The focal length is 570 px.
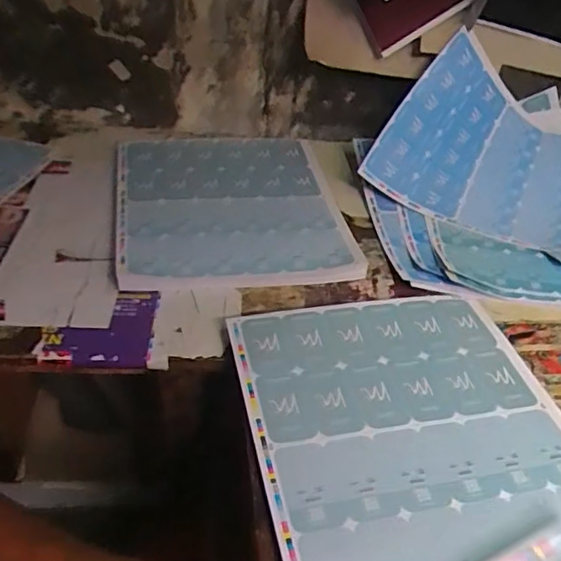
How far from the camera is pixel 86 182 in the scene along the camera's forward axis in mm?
1042

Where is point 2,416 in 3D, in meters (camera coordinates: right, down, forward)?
(-0.696, 0.340, 1.416)

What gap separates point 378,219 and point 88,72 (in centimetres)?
66.8

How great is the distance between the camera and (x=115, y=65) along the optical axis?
1.15 meters

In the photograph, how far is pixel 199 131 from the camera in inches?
46.66

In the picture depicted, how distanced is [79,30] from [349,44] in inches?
20.77

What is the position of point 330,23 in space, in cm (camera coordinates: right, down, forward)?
(8.9, -45.5, 100.1)

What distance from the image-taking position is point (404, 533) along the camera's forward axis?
52.9 centimetres

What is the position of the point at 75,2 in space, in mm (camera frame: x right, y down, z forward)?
(-389, -528, 1071)

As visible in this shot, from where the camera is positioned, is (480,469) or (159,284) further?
(159,284)

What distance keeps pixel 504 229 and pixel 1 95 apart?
41.39 inches

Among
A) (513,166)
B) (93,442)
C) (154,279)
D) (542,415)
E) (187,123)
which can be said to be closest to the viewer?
(542,415)

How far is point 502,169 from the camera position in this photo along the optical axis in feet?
3.59

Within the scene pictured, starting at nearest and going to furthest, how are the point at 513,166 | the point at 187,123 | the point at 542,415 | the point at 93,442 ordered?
1. the point at 542,415
2. the point at 513,166
3. the point at 187,123
4. the point at 93,442

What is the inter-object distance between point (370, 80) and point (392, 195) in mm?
266

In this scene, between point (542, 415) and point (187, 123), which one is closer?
point (542, 415)

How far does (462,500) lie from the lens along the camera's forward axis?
0.56 meters

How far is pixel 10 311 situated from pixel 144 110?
58.9cm

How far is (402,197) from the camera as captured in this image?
1014 mm

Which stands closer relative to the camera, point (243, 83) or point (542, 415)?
point (542, 415)

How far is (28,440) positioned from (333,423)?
1081 millimetres

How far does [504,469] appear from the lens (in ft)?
1.95

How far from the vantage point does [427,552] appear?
1.690 feet
